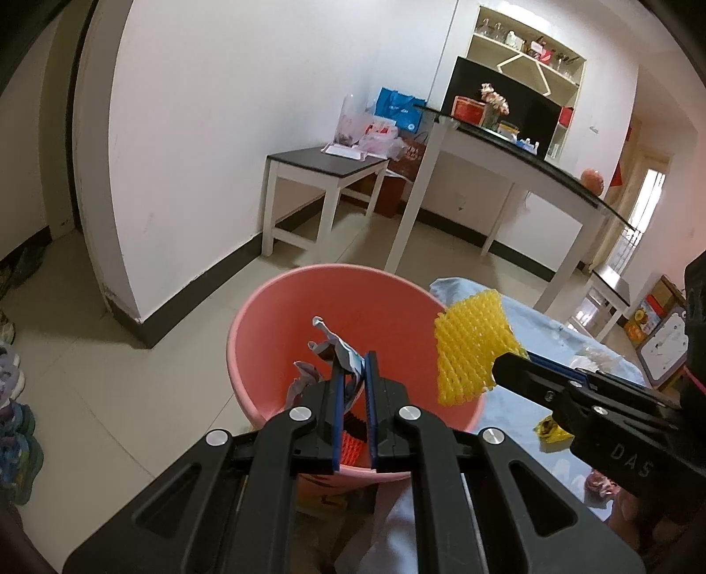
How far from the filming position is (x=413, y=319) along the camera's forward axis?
0.989 ft

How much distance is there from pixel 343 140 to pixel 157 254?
1272 millimetres

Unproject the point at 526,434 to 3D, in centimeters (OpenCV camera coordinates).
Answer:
(18.1, 15.0, 21.3)

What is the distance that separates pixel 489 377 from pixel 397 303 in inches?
6.98

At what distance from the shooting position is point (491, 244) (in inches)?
74.52

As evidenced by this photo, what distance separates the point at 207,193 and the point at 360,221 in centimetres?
113.8

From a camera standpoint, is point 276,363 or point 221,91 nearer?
point 276,363

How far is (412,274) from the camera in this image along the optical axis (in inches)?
54.11

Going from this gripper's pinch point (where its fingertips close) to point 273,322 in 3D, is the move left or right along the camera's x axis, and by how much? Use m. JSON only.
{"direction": "left", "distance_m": 0.081}

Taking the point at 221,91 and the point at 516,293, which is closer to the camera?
the point at 221,91

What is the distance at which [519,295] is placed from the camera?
154.8 centimetres

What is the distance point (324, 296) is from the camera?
1.000 feet

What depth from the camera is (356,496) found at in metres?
0.289

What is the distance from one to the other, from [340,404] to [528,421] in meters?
0.261

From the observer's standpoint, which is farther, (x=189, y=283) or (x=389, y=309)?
(x=189, y=283)

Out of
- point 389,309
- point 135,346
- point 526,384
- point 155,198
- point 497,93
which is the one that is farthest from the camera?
point 497,93

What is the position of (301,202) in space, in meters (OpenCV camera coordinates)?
(-0.288, -0.483, 1.405)

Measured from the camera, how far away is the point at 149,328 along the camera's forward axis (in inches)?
24.55

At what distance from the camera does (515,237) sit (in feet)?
5.955

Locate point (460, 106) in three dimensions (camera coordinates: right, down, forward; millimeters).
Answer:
(619, -1076, 1231)

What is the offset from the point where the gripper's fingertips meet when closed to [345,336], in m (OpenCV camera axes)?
(-0.011, 0.022, 0.201)

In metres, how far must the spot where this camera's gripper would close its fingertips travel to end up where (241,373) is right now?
0.104

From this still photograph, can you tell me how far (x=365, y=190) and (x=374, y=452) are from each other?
1906 mm

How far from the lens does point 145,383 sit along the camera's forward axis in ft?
1.856

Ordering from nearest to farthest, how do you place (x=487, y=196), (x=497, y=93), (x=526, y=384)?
1. (x=526, y=384)
2. (x=497, y=93)
3. (x=487, y=196)

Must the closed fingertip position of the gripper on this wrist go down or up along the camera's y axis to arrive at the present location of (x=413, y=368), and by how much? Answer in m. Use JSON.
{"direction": "down", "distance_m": 0.056}

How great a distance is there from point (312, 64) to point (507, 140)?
838mm
